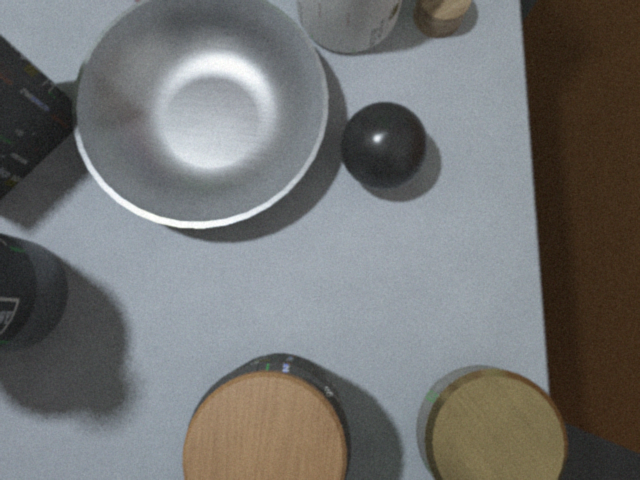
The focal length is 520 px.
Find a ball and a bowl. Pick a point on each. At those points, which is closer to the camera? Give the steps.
Ball: pixel (384, 145), depth ≈ 31.1 cm
Bowl: pixel (200, 109), depth ≈ 36.7 cm
Compare the depths: 31.1 < 36.7
Answer: ball
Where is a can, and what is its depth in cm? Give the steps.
Pixel: (490, 428)
Opposite edges: (416, 422), (563, 422)
Size in the image = 563 − 416 = 147 px
True size ≈ 8.5 cm
Distance = focal length × true size / size in the image = 520 × 8.5 / 147 = 30.1 cm
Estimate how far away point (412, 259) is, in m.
0.356
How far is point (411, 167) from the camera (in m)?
0.321
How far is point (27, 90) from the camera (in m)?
0.306
